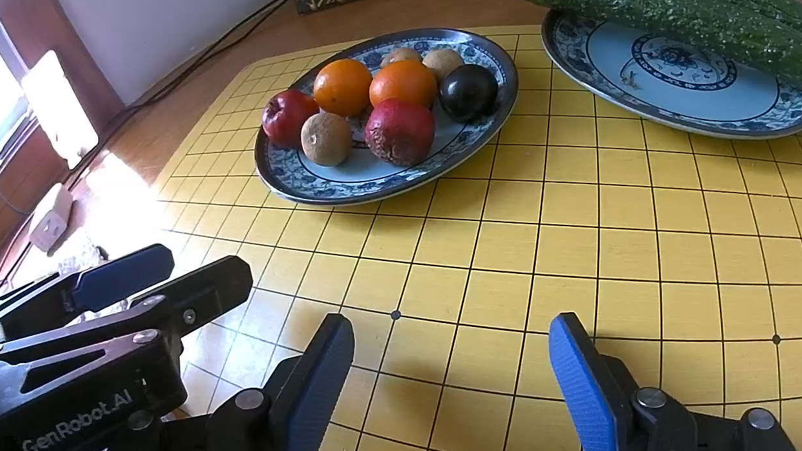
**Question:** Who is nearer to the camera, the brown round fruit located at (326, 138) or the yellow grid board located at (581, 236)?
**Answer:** Closer: the yellow grid board

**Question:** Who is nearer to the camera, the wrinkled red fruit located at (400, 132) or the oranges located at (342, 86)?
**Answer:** Closer: the wrinkled red fruit

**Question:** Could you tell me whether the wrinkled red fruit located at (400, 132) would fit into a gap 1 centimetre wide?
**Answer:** No.

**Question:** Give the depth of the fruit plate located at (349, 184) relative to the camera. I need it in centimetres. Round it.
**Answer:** Approximately 18 centimetres.

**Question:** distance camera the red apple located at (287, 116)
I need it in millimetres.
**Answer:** Maybe 186 millimetres.

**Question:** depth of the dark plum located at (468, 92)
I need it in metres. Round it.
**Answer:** 0.18 metres from the camera.

